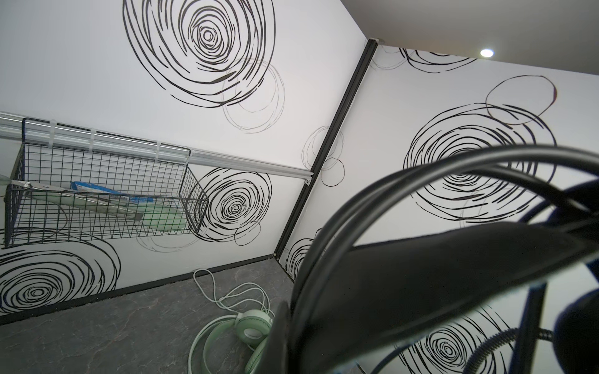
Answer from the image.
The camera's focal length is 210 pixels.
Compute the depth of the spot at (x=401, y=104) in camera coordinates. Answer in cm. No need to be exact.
71

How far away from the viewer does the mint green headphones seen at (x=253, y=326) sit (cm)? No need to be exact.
58

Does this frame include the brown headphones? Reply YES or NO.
NO.

